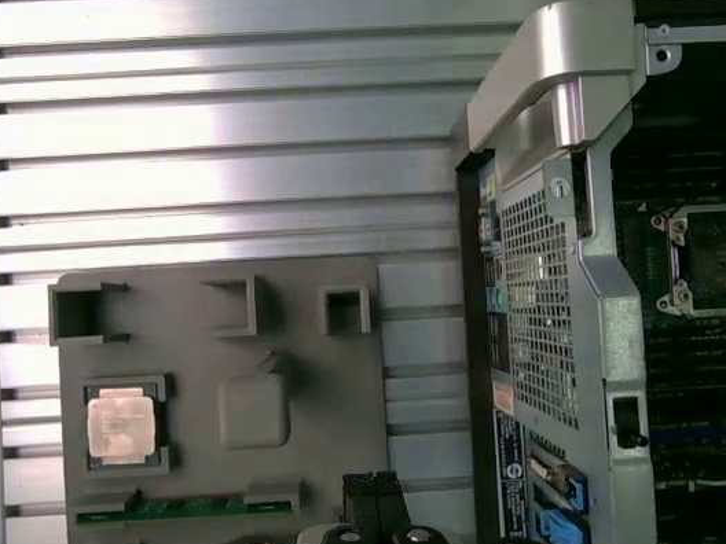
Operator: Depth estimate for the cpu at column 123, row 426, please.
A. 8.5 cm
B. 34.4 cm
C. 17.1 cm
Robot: B
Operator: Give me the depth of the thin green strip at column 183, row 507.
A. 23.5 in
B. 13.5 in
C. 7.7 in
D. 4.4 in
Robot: B
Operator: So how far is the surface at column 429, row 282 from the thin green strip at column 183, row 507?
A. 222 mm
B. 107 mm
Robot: A
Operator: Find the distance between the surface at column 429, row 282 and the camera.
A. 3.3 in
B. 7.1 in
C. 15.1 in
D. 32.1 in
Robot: C
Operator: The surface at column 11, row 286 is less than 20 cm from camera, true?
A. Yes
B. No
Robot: B
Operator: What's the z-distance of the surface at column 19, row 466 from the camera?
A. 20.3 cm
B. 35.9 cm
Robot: B
